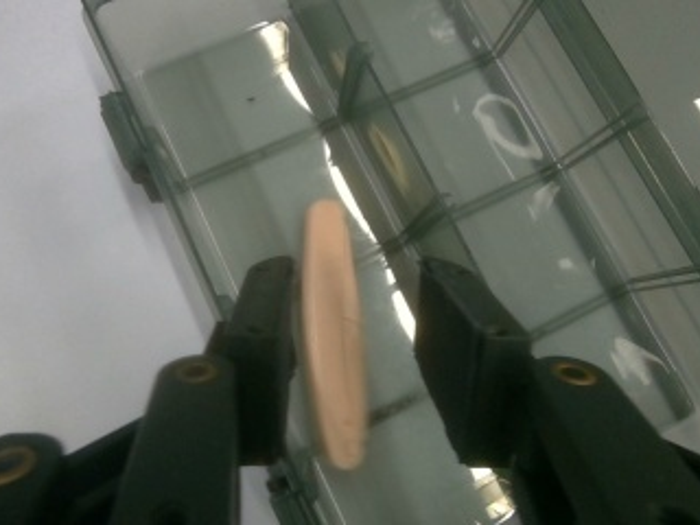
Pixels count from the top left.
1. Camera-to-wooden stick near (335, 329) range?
Its depth is about 142 mm.
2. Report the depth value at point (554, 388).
67 mm, roughly.
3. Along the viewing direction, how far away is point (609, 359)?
Approximately 166 mm.
